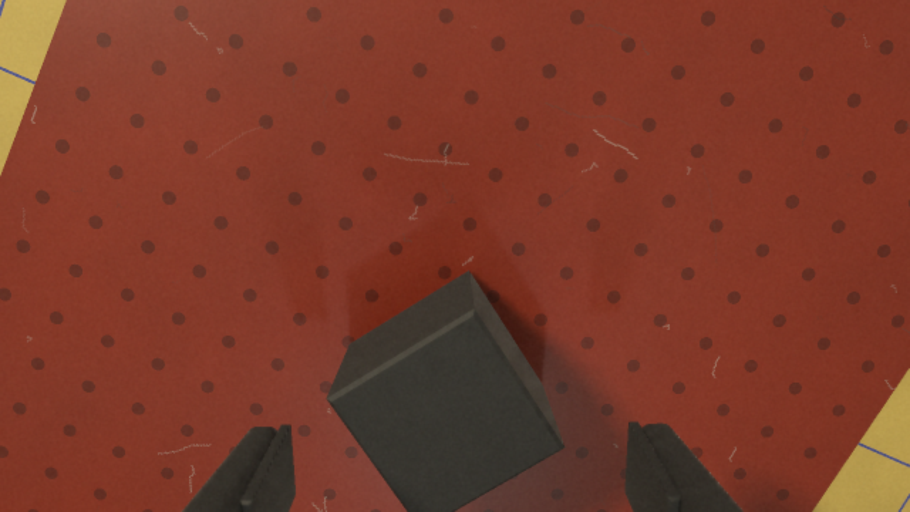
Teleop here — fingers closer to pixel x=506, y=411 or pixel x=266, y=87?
pixel x=506, y=411

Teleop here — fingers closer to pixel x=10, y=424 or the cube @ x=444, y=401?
the cube @ x=444, y=401

